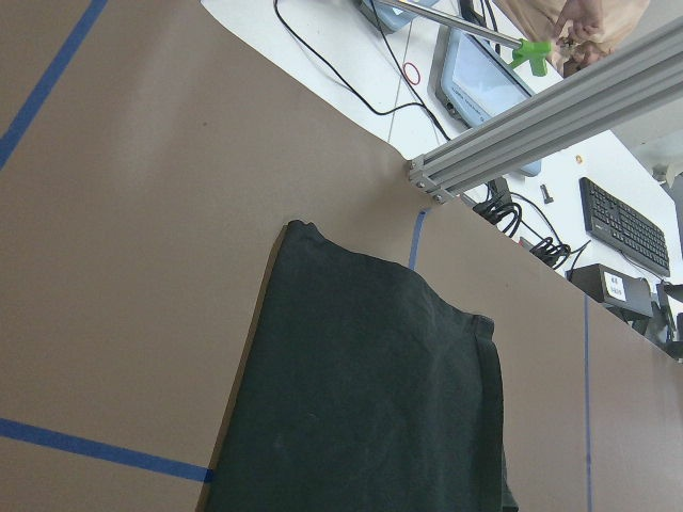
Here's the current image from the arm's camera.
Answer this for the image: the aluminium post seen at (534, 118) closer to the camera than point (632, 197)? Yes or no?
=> Yes.
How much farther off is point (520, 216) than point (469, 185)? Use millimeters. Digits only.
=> 170
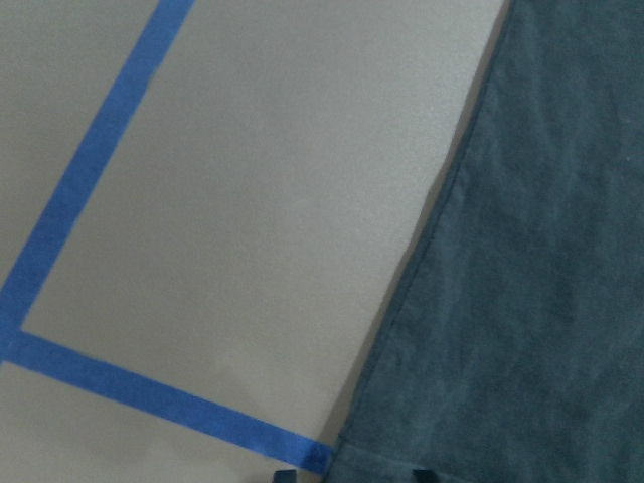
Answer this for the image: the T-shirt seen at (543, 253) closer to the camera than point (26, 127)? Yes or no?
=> No.
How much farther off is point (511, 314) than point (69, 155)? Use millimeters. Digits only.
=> 32
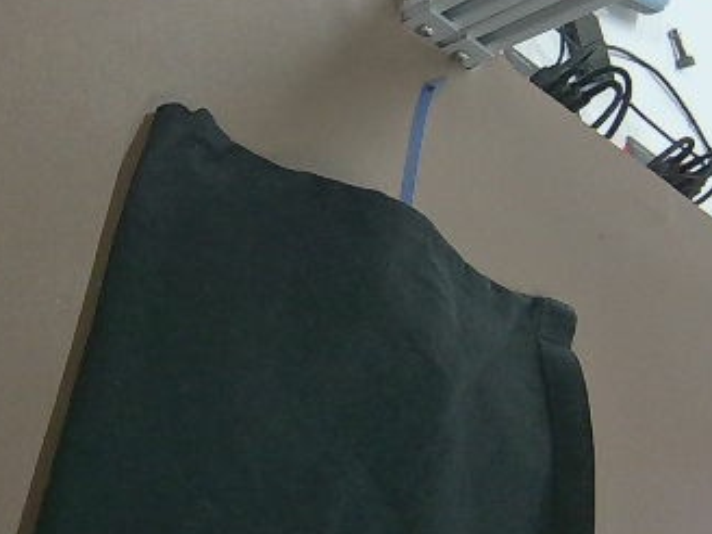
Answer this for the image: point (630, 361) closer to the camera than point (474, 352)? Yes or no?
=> No.
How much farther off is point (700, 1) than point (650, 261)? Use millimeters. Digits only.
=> 385
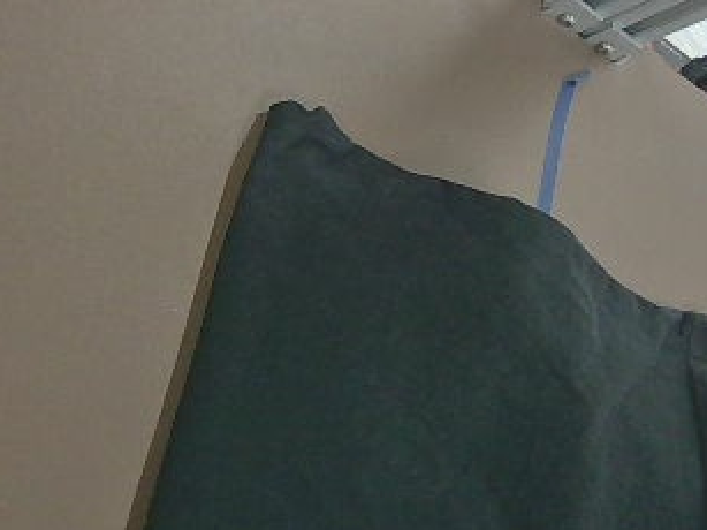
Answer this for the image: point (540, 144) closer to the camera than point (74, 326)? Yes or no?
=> No.
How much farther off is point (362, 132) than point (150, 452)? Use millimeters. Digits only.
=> 89
